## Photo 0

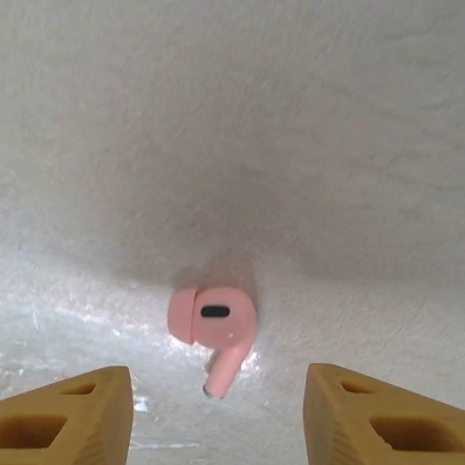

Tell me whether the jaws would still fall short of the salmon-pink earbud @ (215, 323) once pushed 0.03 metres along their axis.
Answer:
Nope
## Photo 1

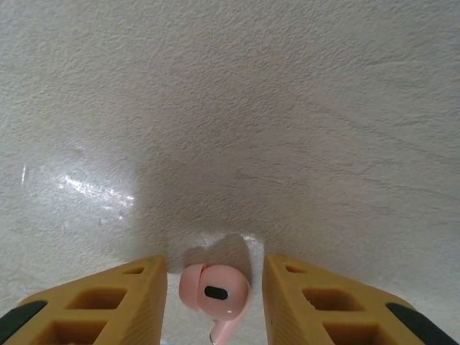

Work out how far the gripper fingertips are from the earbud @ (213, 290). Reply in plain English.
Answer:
0.007 metres away.
